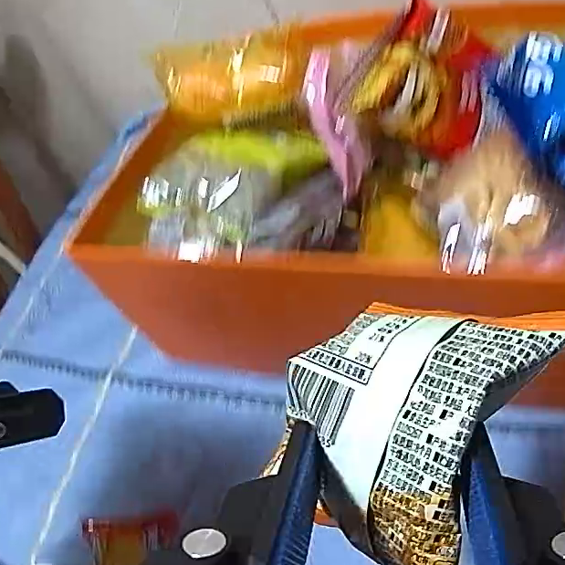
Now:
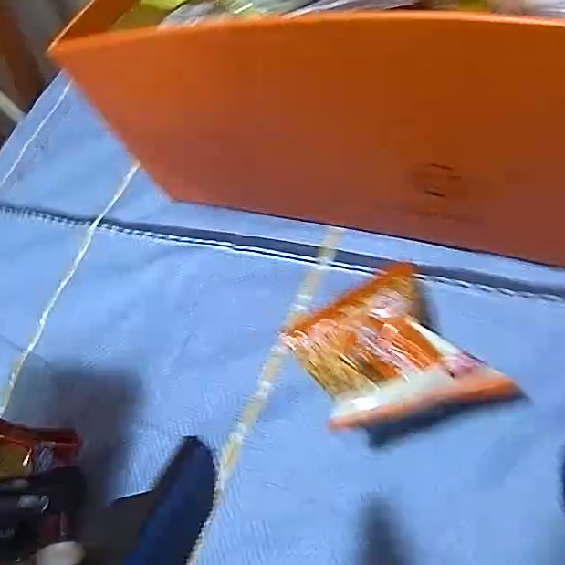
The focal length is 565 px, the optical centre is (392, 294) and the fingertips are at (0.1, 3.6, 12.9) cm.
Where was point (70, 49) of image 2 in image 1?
[79, 253]
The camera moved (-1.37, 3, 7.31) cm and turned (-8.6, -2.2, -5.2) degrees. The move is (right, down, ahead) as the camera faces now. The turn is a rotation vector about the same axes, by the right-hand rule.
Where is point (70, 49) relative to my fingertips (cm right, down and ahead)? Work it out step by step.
Match in image 1: (79, 253)
Lens distortion: too large to triangulate
Estimated depth ≈ 19.7 cm
Right of the camera ≈ -13.8 cm
Down from the camera ≈ -10.5 cm
Offset = (right, down, depth) - fingertips = (-13.8, -10.5, 19.7) - (0.1, 3.6, 12.9) = (-13.9, -14.1, 6.8) cm
Would the fingertips close on that exact spot? no
